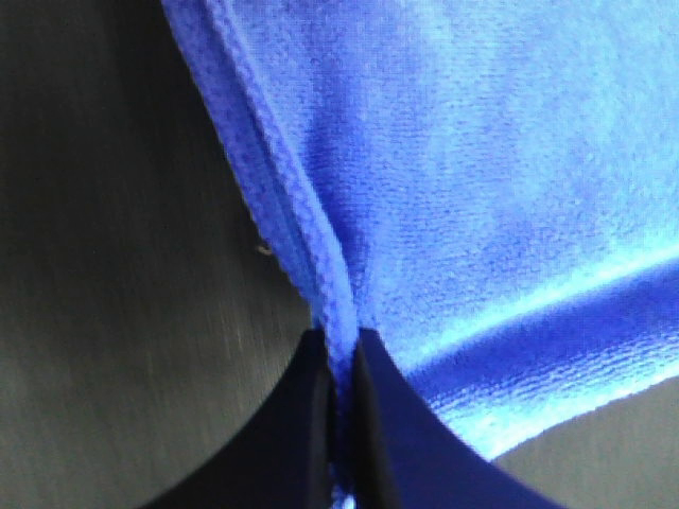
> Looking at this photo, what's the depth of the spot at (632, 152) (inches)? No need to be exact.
7 in
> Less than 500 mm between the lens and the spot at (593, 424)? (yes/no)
yes
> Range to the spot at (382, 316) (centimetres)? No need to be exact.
14 cm
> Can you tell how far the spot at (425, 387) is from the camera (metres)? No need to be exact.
0.15 m
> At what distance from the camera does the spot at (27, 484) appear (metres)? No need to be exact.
0.15 m
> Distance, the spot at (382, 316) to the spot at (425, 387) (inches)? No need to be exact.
1 in
